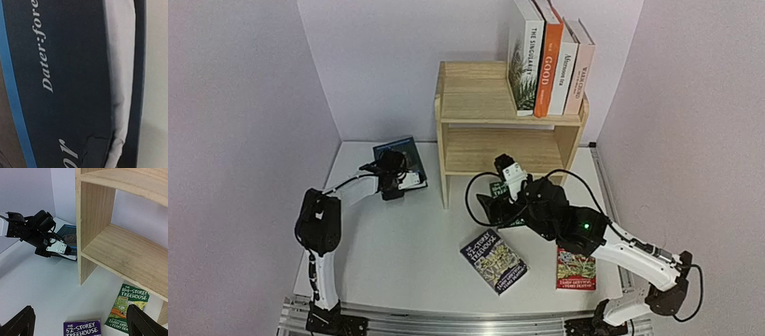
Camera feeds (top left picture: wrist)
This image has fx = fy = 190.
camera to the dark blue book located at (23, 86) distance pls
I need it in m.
0.084

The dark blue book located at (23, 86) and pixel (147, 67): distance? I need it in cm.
7.5

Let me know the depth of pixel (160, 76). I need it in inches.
4.4

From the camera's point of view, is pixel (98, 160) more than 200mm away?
No

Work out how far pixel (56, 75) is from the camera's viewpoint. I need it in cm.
7.1

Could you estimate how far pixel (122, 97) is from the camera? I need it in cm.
6.1

